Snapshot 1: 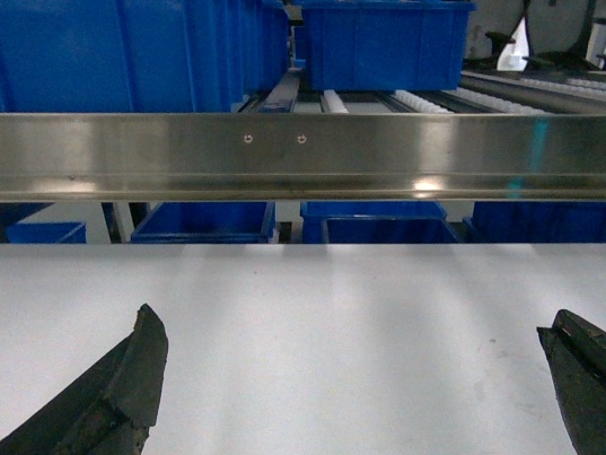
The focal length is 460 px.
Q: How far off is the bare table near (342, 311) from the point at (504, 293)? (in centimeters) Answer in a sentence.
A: The point at (504, 293) and the bare table near (342, 311) are 19.0 centimetres apart.
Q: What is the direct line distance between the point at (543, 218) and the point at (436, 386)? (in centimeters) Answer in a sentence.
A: In the real scene, the point at (543, 218) and the point at (436, 386) are separated by 63.4 centimetres, point to point.
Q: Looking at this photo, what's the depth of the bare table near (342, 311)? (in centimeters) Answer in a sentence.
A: The picture puts the bare table near (342, 311) at a depth of 48.6 centimetres.
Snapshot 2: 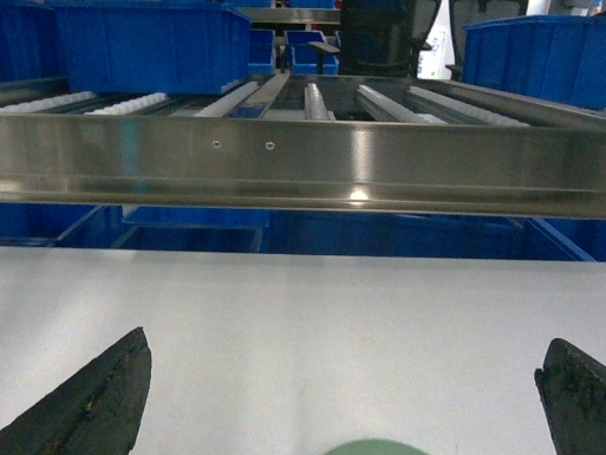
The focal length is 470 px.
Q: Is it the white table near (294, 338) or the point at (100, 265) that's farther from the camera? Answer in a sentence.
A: In terms of distance to the camera, between the white table near (294, 338) and the point at (100, 265) the larger belongs to the point at (100, 265).
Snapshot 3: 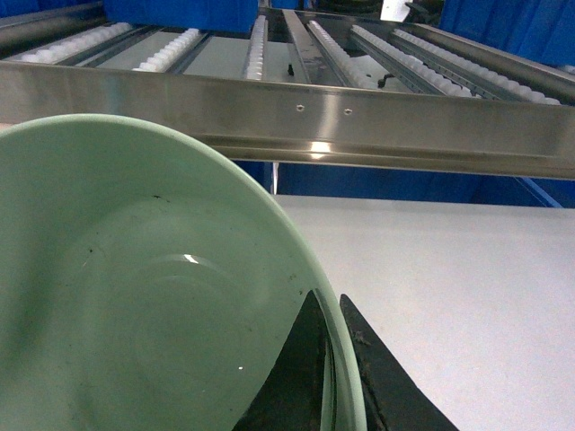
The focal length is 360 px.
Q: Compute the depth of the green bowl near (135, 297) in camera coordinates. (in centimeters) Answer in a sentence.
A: Seen from the camera, the green bowl near (135, 297) lies at a depth of 11.6 centimetres.
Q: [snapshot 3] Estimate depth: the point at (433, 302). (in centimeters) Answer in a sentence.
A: The distance between the lens and the point at (433, 302) is 45.0 centimetres.
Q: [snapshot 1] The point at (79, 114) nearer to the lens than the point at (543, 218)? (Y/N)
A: Y
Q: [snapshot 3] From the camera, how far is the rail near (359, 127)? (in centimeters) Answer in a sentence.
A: The z-distance from the camera to the rail near (359, 127) is 45.7 centimetres.
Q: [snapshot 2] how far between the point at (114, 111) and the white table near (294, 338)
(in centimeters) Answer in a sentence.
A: Taking depth into account, the point at (114, 111) and the white table near (294, 338) are 47.9 centimetres apart.
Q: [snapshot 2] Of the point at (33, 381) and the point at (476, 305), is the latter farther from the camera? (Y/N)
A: Y
